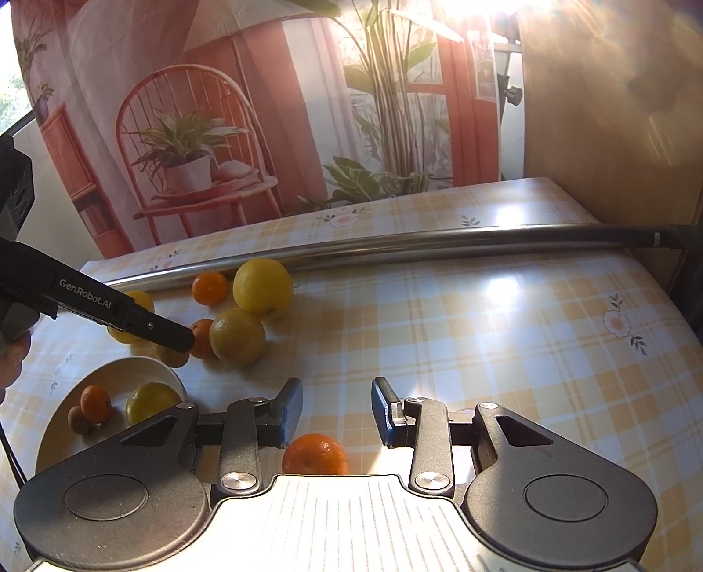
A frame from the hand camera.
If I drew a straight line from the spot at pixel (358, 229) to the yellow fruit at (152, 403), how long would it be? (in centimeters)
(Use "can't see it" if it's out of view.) 29.5
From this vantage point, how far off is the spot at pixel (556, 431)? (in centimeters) 16.4
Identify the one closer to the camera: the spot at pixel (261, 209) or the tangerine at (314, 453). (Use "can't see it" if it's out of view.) tangerine at (314, 453)
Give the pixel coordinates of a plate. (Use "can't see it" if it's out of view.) (119, 374)
